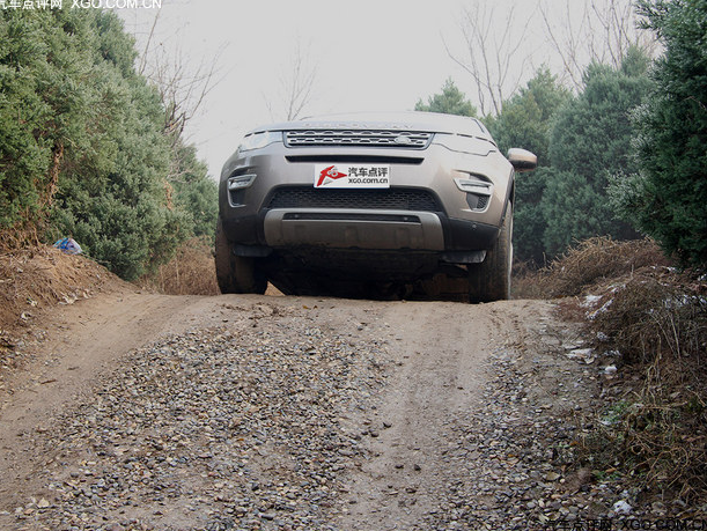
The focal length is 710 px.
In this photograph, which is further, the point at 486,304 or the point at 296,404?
the point at 486,304

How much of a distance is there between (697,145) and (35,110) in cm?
523

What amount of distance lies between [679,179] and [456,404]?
1.78 meters

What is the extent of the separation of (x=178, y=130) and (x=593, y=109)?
304 inches

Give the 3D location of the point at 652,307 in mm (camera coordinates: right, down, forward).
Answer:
(1869, 261, 4420)

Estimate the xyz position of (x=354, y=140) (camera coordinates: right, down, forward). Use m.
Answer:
(0.01, -1.00, 5.62)

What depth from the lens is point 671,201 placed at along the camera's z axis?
3.93 metres

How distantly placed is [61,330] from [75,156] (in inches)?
82.8

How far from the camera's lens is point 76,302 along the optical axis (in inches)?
248

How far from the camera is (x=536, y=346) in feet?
16.1

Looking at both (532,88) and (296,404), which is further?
(532,88)

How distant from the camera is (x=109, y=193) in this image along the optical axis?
25.4 ft

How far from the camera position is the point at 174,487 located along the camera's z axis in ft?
11.0

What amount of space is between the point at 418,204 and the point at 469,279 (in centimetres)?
108

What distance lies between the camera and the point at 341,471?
355 cm

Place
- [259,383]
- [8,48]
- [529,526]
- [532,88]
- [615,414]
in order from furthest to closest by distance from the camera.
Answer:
[532,88] > [8,48] > [259,383] > [615,414] > [529,526]

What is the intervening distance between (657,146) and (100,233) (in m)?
5.83

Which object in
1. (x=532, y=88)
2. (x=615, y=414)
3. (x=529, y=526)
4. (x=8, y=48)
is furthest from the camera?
(x=532, y=88)

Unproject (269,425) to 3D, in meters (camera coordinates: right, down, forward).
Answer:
(-0.48, 0.90, 3.98)

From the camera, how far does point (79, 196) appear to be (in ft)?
24.8

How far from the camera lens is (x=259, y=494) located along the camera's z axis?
3329 millimetres

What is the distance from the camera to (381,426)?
400 centimetres

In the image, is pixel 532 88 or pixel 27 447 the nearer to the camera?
pixel 27 447
